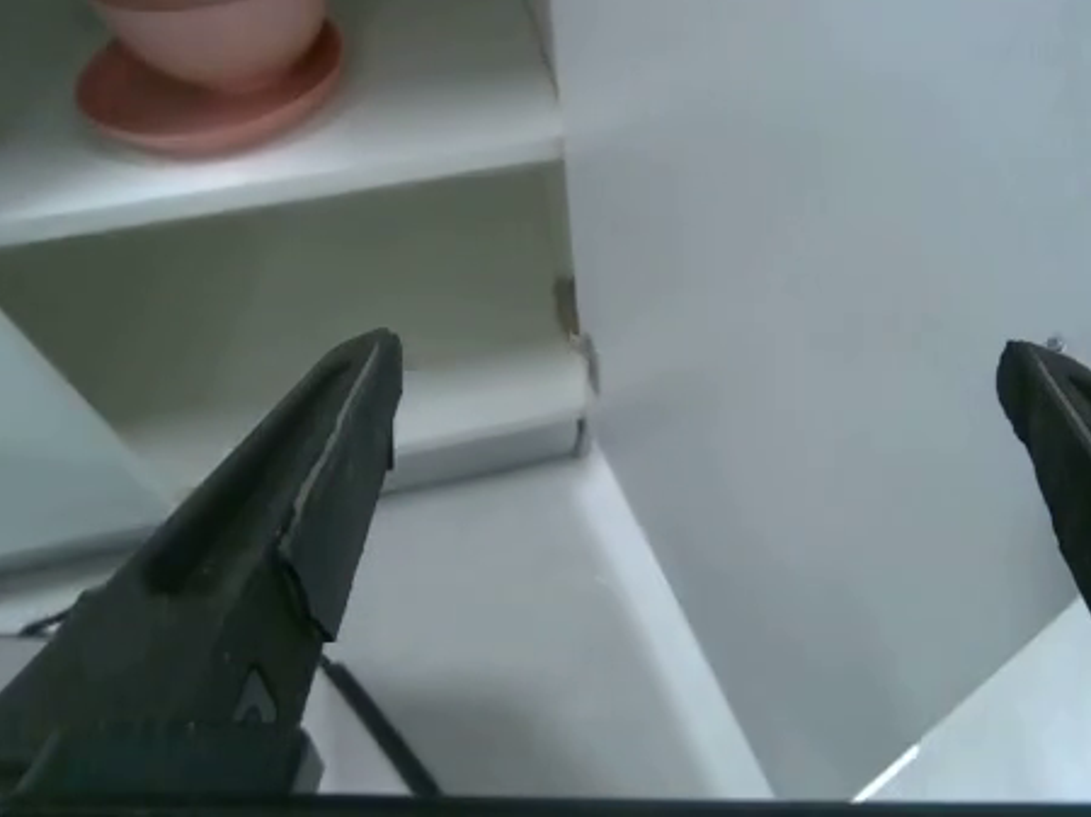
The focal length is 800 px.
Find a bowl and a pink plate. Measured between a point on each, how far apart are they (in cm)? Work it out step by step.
Bowl: pixel (209, 8), depth ≈ 47.0 cm
Pink plate: pixel (173, 117), depth ≈ 50.0 cm
Gap across the image ≈ 6.8 cm
Depth gap = 50.0 - 47.0 = 3.0 cm
Distance = √(gap across the image² + depth gap²) = √(6.8² + 3.0²) = 7.4 cm
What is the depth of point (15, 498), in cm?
62.9
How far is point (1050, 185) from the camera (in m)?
0.18
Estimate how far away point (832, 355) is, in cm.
29.6
